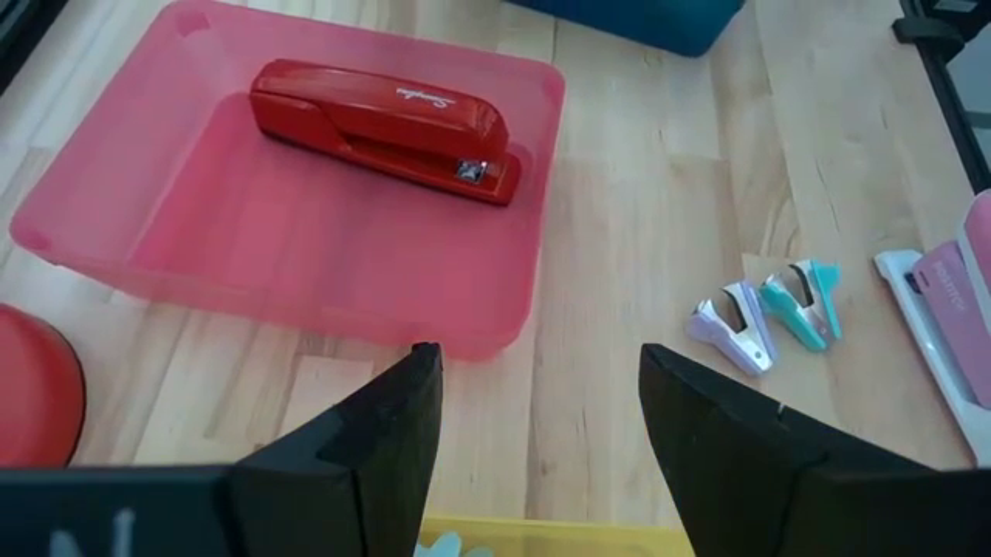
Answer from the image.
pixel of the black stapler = No black stapler visible
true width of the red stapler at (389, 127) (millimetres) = 63
